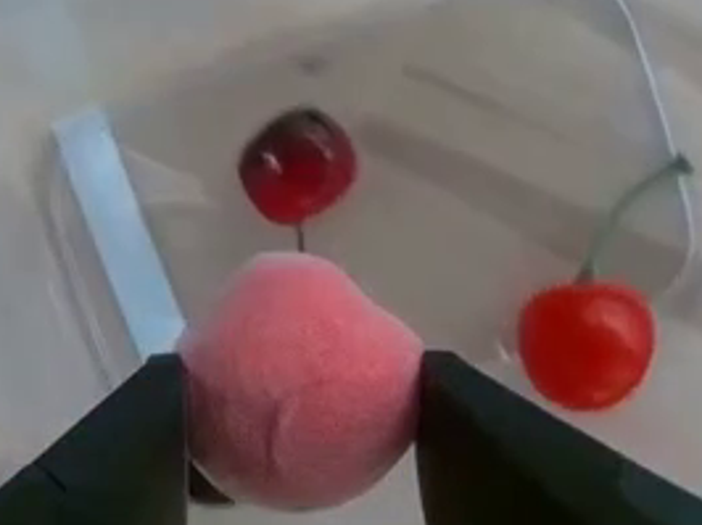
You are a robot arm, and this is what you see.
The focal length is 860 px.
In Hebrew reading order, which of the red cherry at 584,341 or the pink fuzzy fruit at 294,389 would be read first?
The red cherry.
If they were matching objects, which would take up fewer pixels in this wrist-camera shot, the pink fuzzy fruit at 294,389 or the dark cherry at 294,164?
The dark cherry.
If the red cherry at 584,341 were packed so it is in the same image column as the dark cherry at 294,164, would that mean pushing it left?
Yes.
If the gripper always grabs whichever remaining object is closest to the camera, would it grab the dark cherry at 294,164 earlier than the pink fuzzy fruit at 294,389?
No.
